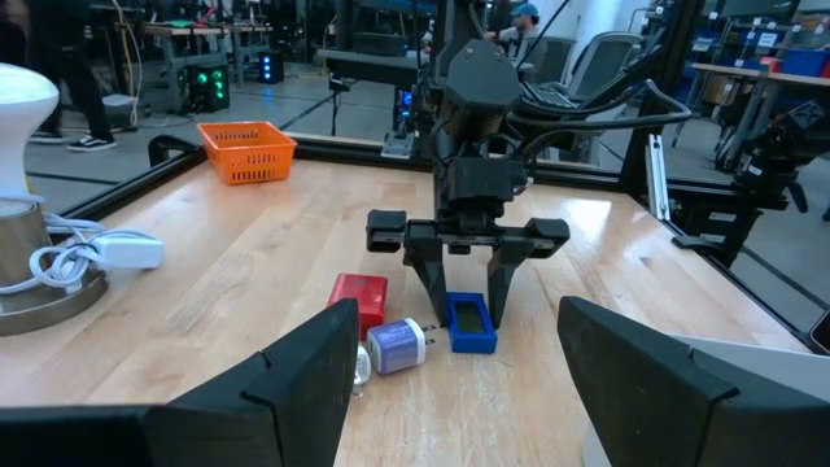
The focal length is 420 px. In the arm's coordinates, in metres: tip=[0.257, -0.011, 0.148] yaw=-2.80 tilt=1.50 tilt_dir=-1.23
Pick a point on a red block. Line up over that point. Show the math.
Red block: pixel (365, 287)
Where the gripper would land: below the picture
Offset right in the picture ~ -0.043 m
Offset up in the picture ~ 0.216 m
Picture right, in the arm's axes = (cos(yaw), sin(yaw)) = (cos(-2.80), sin(-2.80)) = (-0.942, -0.335)
Picture up, in the arm's axes = (-sin(yaw), cos(yaw)) = (0.335, -0.942)
Move = offset right * picture right + offset up * picture up = -0.043 * (-0.942, -0.335) + 0.216 * (0.335, -0.942) = (0.113, -0.189) m
Target = tip + move = (0.257, -0.011) + (0.113, -0.189) = (0.370, -0.200) m
Distance to move = sqrt(0.113**2 + (-0.189)**2) = 0.220 m
Already lined up (within 0.02 m)? 0.220 >= 0.02, so no
